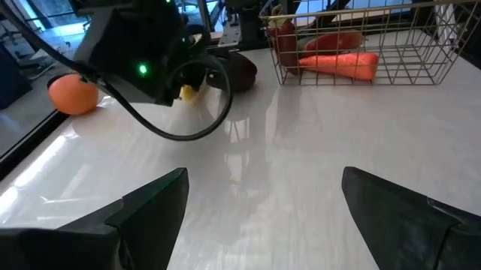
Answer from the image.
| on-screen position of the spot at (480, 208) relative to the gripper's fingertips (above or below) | below |
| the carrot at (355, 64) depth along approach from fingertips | 29.6 centimeters |
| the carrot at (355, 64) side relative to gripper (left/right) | right |
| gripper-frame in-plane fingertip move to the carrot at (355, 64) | right: 16.3 centimeters, up: 3.3 centimeters |
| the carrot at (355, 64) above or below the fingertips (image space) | above |
